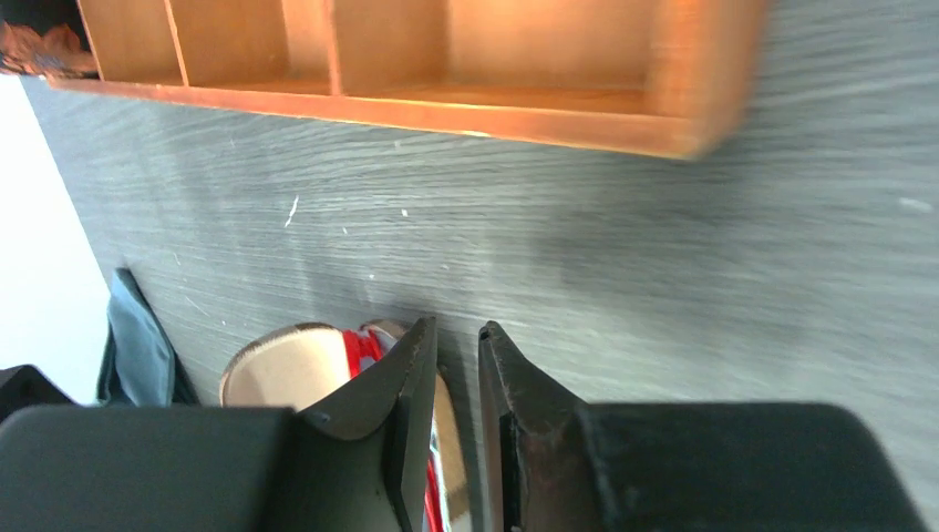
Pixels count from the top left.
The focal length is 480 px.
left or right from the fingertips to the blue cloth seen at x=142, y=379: left
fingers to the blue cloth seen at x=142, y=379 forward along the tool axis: 130 mm
